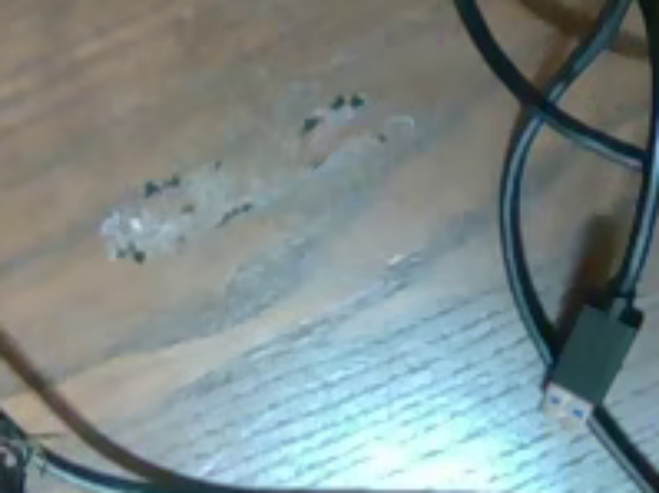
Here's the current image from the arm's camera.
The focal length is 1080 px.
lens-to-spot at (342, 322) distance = 27.0 cm.
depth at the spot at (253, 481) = 28.6 cm.
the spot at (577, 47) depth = 24.0 cm.
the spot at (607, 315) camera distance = 24.8 cm.
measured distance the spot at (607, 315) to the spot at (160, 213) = 11.0 cm.
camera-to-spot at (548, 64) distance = 24.3 cm.
